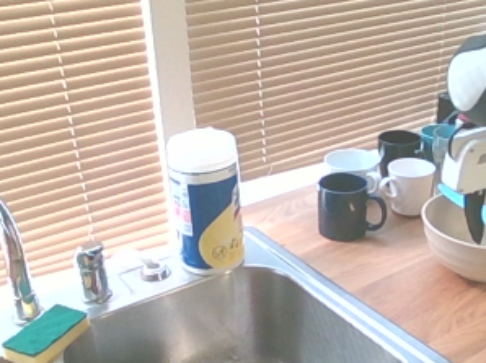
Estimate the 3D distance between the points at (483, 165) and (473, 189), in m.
0.035
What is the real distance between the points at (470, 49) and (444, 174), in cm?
21.1
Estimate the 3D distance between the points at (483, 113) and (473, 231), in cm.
26.7
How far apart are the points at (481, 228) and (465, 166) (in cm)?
11.8
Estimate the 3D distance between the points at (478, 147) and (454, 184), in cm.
5.6
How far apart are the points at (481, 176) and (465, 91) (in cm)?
19.0
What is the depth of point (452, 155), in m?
0.822
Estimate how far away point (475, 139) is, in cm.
81.3
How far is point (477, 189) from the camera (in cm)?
84.6
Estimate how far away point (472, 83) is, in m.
0.676
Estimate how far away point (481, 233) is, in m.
0.892
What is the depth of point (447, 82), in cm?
71.5
